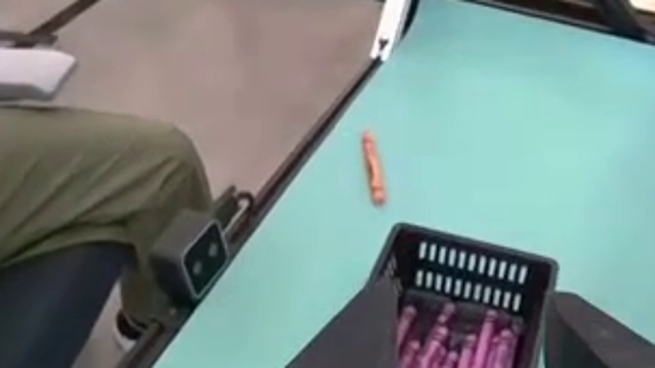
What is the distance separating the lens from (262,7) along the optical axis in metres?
2.495

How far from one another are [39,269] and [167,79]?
1448mm

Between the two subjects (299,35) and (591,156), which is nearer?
(591,156)

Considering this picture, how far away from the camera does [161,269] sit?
0.478 metres

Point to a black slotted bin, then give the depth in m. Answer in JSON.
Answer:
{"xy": [459, 273], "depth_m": 0.473}

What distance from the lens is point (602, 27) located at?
0.728 m

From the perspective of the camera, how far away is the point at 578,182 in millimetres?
562

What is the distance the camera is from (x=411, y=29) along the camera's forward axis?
29.35 inches

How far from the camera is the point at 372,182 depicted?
571 millimetres

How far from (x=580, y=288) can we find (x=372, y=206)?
0.565 ft

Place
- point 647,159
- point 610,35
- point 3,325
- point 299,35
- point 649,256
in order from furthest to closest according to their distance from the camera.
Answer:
1. point 299,35
2. point 3,325
3. point 610,35
4. point 647,159
5. point 649,256

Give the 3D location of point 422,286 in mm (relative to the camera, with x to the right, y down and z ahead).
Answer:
(68, 72, 490)

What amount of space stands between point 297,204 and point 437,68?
0.736 feet

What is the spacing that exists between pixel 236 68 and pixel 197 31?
26.7 cm

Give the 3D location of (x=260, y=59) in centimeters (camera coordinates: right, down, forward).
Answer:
(-20.1, -38.8, 225.9)

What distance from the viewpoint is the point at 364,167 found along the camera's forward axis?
0.593 metres

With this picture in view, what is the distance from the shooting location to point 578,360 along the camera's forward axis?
8.2cm

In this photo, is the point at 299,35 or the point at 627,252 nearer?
the point at 627,252
